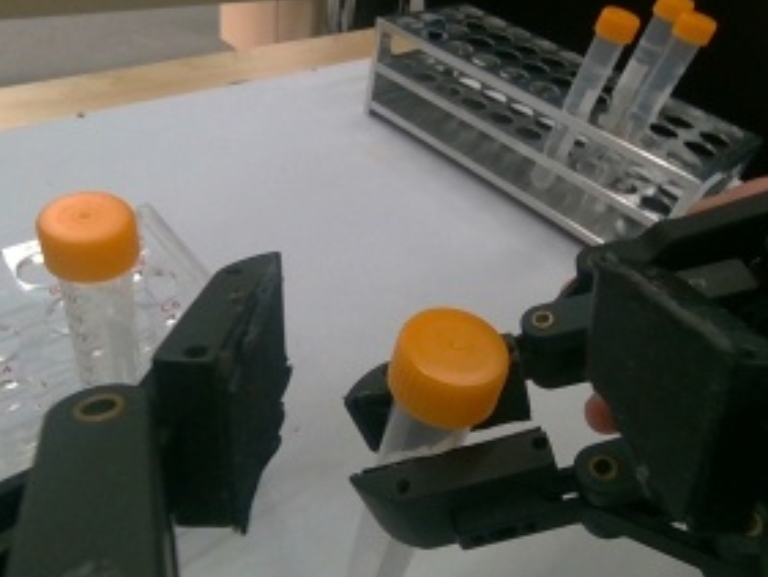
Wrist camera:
Query: Depth check: which is nearer the camera, the orange cap at (x=452, y=359) or the orange-capped tube at (x=86, y=225)?
Result: The closer one is the orange cap.
Query: In the real world, how wide is the orange cap at (x=452, y=359)?
Result: Best guess: 20 mm.
Query: Can you estimate how far the orange-capped tube at (x=86, y=225) is from the orange cap at (x=452, y=359)?
Result: Somewhere around 85 mm.
